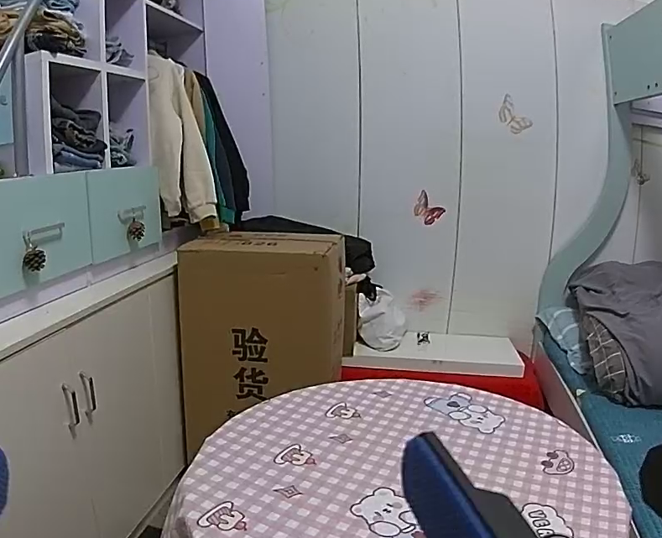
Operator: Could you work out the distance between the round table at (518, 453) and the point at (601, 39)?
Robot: around 1.84 metres
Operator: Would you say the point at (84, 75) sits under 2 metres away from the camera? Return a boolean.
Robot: true
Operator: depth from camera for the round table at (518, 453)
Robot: around 0.65 metres
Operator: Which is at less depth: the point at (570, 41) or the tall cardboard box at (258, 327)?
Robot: the tall cardboard box at (258, 327)
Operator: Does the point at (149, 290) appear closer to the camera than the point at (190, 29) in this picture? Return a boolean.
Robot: true
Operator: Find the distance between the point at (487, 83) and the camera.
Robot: around 1.87 metres
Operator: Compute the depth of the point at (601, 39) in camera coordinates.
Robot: around 1.76 metres
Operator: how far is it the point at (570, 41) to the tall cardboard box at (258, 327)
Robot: around 1.66 metres
